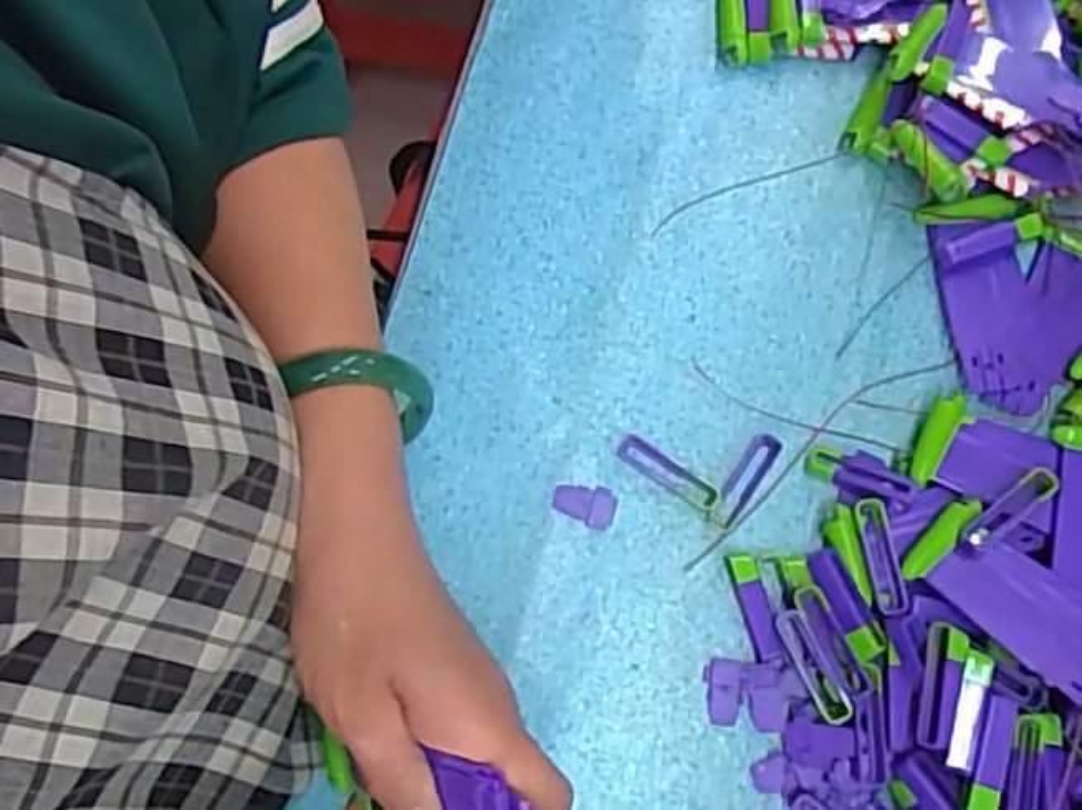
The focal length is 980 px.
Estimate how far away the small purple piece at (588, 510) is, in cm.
42.3
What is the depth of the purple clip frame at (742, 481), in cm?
41.9
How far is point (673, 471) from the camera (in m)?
0.416
